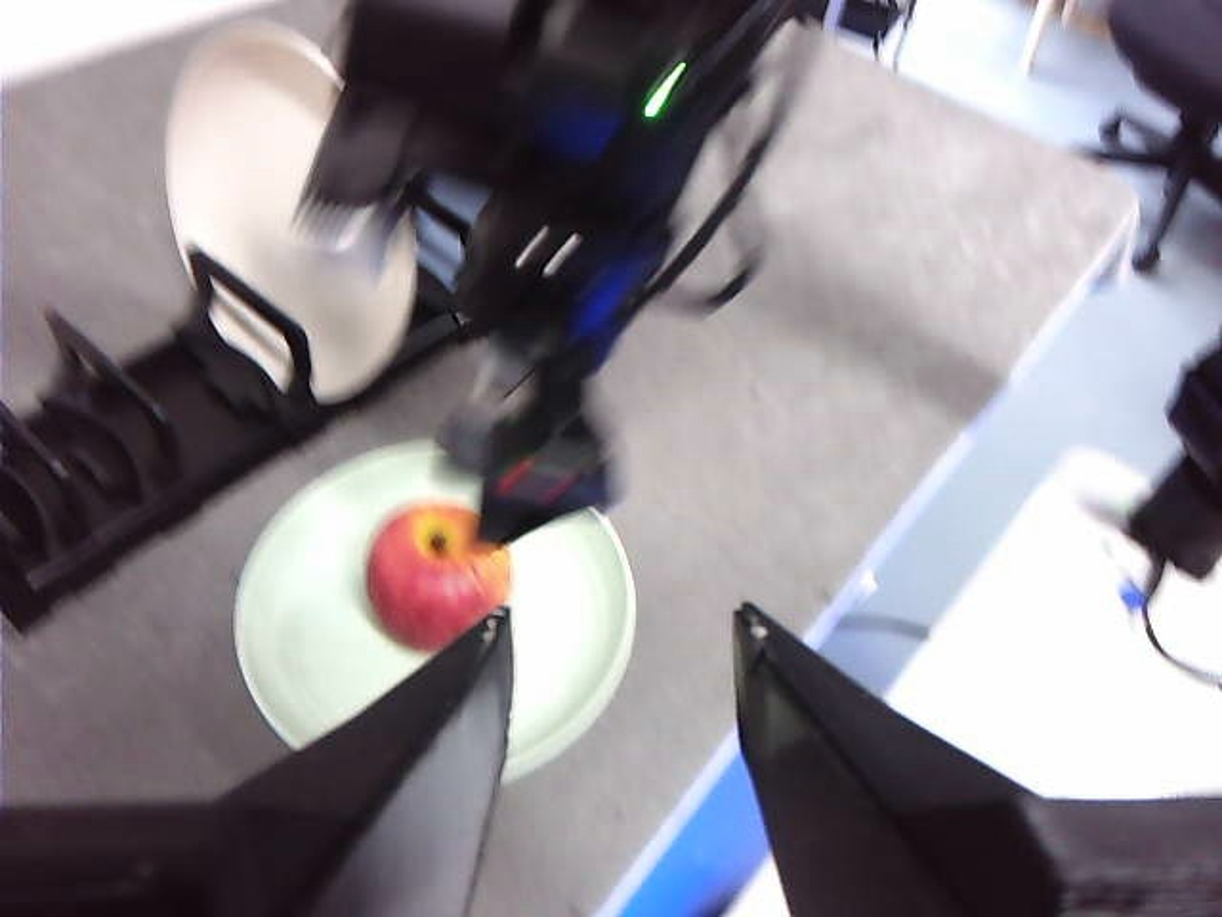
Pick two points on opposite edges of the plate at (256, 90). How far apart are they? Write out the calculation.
Real span ≈ 20.6 cm
Edges: (200, 46), (368, 385)
Span in pixels = √((368 - 200)² + (385 - 46)²) = 378 px
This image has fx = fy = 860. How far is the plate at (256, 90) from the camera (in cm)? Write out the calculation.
Distance = focal length · real span / span in pixels = 860 · 20.6 / 378 = 46.9 cm
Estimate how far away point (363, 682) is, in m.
0.44
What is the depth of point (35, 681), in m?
0.42
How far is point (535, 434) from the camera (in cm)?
33.0
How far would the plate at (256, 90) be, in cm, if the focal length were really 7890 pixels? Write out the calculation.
Distance = focal length · real span / span in pixels = 7890 · 20.6 / 378 = 430.0 cm
